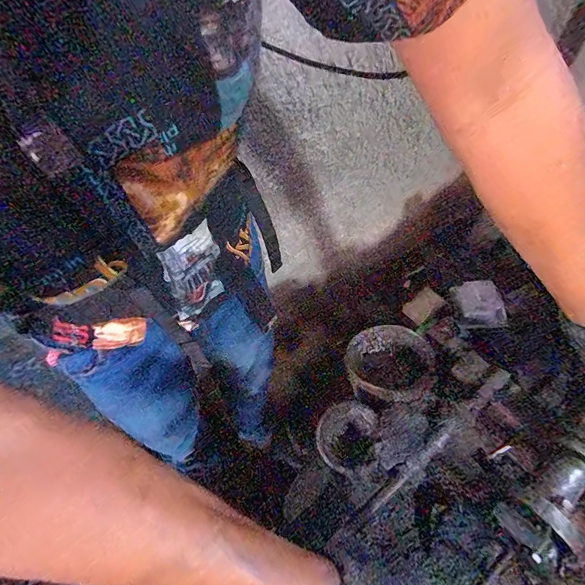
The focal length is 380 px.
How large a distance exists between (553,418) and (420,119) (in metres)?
0.84

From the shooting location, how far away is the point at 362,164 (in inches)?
39.94

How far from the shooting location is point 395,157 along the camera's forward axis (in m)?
1.08

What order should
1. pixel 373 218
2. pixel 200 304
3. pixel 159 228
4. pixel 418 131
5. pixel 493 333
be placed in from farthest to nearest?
pixel 373 218 > pixel 418 131 > pixel 493 333 > pixel 200 304 > pixel 159 228

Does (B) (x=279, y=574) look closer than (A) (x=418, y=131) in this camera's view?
Yes

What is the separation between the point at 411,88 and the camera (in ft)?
2.99

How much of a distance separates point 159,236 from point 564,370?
0.52 m

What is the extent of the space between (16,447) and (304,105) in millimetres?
790

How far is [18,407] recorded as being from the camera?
21.4cm

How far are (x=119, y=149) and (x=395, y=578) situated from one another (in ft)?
1.77

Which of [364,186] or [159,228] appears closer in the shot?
[159,228]

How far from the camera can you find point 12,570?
0.19m

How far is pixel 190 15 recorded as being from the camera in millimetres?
178

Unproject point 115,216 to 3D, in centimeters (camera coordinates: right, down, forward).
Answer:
(-11.5, -4.9, 24.4)

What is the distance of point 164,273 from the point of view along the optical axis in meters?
0.40

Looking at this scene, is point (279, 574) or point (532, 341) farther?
point (532, 341)

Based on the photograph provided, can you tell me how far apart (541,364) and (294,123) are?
2.147ft

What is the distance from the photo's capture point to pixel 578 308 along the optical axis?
331mm

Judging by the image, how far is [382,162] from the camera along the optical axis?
105.5 centimetres

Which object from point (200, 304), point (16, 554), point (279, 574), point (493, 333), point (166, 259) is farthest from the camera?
point (493, 333)

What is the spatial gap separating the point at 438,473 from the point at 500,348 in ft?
0.65

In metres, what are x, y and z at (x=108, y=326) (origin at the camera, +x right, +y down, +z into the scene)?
(-0.220, 0.041, 0.450)

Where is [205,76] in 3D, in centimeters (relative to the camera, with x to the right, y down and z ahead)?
(-4.7, -11.7, 20.3)
